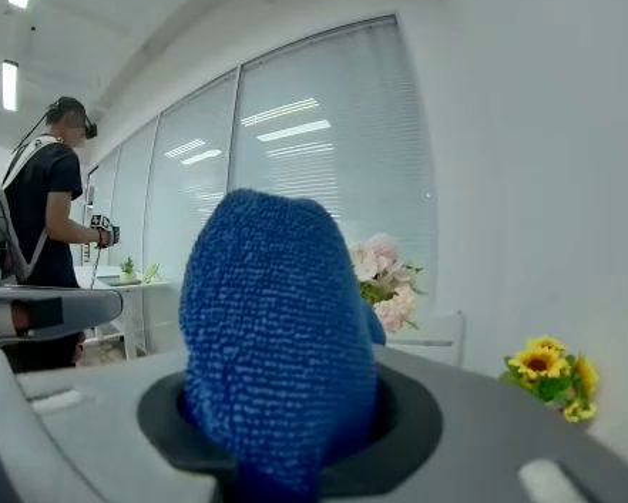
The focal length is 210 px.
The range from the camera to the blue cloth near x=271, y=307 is 59 mm.
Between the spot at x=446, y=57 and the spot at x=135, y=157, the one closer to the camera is the spot at x=446, y=57.
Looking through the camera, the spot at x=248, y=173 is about 1118 mm away.
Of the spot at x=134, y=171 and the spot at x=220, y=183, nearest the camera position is the spot at x=220, y=183.
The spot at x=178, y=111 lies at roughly 1388 mm from the camera.
